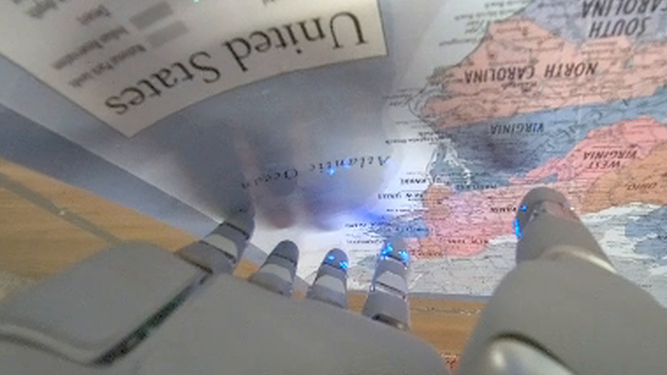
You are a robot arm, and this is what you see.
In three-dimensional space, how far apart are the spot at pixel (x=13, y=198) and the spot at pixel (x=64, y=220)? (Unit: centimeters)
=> It's about 3.3 centimeters.
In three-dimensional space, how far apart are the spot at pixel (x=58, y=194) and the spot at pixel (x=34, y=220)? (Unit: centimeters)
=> It's about 7.0 centimeters.
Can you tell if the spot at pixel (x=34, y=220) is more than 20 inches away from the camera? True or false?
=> false
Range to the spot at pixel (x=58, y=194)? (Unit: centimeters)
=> 24.7 centimeters from the camera.
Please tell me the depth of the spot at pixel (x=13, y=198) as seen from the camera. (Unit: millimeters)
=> About 261 millimeters.
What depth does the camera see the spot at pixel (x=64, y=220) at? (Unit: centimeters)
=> Approximately 28.7 centimeters.
